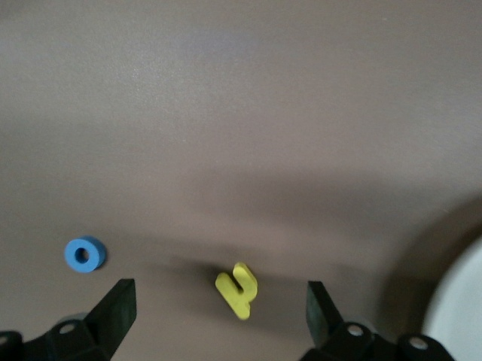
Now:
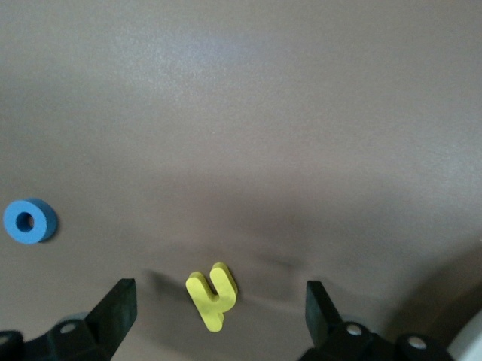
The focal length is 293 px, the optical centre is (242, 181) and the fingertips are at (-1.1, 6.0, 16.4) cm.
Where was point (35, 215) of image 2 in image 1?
[88, 248]
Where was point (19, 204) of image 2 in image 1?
[75, 242]
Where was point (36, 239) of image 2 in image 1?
[92, 267]
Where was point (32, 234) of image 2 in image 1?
[88, 264]
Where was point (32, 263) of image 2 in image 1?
[91, 287]
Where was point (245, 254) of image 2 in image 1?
[260, 248]
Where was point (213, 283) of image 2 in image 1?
[237, 280]
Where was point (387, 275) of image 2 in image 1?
[376, 251]
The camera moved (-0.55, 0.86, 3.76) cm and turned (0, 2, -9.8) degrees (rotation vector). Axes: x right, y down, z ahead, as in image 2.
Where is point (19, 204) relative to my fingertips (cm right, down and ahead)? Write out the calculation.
Same point in image 1: (75, 242)
Lens distortion: small
With the camera's turn undone = (75, 242) rotated by (0, -2, 9.8) degrees = (53, 212)
Parallax in x = 53 - 19 = 34 px
Pixels from centre = 53 - 242 = -189 px
Depth = (focal length * move right - pixels from centre * move ahead) / parallax = (293 * (-0.55) - (-189) * 3.76) / 34 = (-161.15 - (-710.64)) / 34 = 549.49 / 34 = 16.2 cm
Right of the camera ~ -12.6 cm
Down from the camera ~ 1.3 cm
From the fingertips = (right, down, depth) - fingertips = (-12.6, 1.3, 16.2) - (-1.1, 6.0, 16.4) = (-11.5, -4.7, -0.2) cm
Would the fingertips close on that exact spot? no
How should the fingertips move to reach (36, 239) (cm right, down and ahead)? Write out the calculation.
Same point in image 1: (92, 267)
Lens distortion: small
With the camera's turn undone = (92, 267) rotated by (0, -2, 9.8) degrees = (66, 240)
Parallax in x = 66 - 36 = 30 px
Pixels from centre = 66 - 242 = -176 px
Depth = (focal length * move right - pixels from centre * move ahead) / parallax = (293 * (-0.55) - (-176) * 3.76) / 30 = (-161.15 - (-661.76)) / 30 = 500.61 / 30 = 16.7 cm
Right of the camera ~ -11.9 cm
Down from the camera ~ 3.4 cm
From the fingertips = (right, down, depth) - fingertips = (-11.9, 3.4, 16.7) - (-1.1, 6.0, 16.4) = (-10.8, -2.6, 0.3) cm
Would the fingertips close on that exact spot? no
